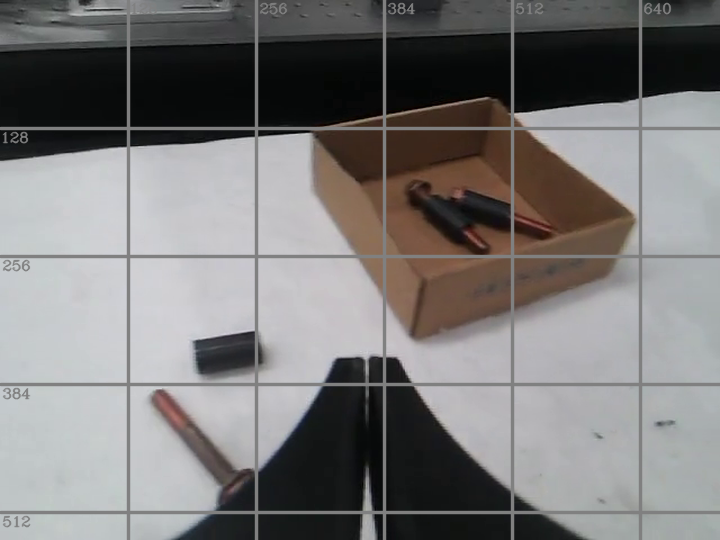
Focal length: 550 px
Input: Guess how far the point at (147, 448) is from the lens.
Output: About 25.8 cm
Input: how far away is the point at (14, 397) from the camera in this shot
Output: About 27.1 cm
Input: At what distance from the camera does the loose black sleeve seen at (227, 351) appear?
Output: About 28.2 cm
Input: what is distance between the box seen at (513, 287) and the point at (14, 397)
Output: About 26.6 cm
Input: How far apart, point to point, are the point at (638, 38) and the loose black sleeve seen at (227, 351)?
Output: About 51.3 cm
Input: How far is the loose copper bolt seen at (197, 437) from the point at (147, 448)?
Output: About 2.5 cm
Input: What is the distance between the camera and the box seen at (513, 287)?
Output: About 32.3 cm
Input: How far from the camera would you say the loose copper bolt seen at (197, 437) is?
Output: About 25.3 cm
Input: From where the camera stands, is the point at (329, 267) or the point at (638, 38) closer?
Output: The point at (329, 267)
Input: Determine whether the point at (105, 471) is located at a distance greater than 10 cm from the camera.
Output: Yes
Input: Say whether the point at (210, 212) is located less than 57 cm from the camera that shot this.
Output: Yes
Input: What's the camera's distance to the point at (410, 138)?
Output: About 41.2 cm
